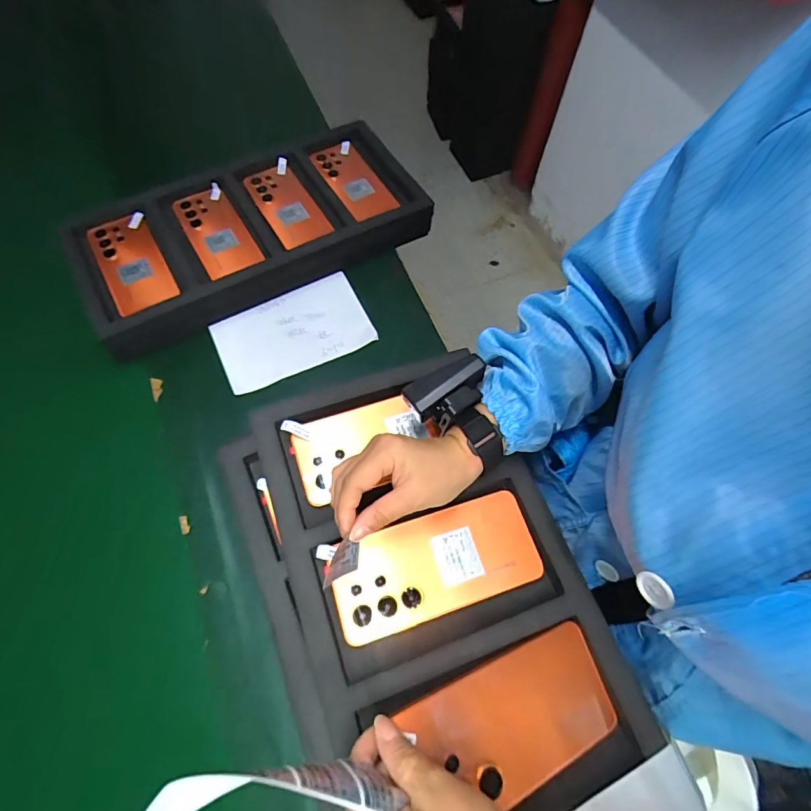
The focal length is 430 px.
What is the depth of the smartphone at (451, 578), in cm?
35.8
